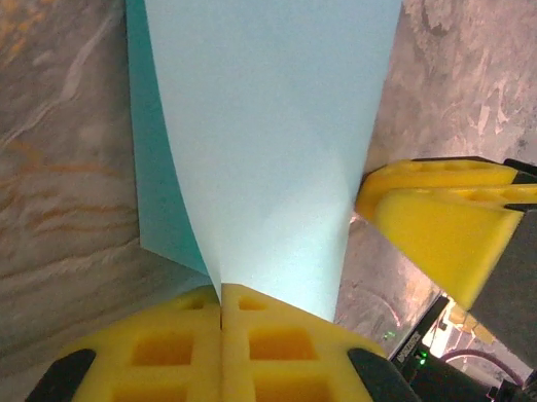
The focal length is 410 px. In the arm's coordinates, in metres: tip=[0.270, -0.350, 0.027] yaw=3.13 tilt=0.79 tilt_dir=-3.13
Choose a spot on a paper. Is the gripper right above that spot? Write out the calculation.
Paper: at (273, 5)
Where the gripper would land: (186, 283)
Offset right in the image ~ 0.025 m
Offset up in the image ~ 0.063 m
Image right, in the arm's axes = (cos(yaw), sin(yaw)) = (cos(3.13), sin(3.13)) = (-1.000, 0.012)
Image up, in the arm's axes = (-sin(yaw), cos(yaw)) = (-0.012, -1.000)
Move = offset right * image right + offset up * image up = 0.025 * (-1.000, 0.012) + 0.063 * (-0.012, -1.000) = (-0.026, -0.063) m
New position = tip + move = (0.270, -0.350) + (-0.026, -0.063) = (0.244, -0.413) m
Distance to move = sqrt((-0.026)**2 + (-0.063)**2) = 0.068 m
Lined up (within 0.02 m)? 0.068 >= 0.02, so no
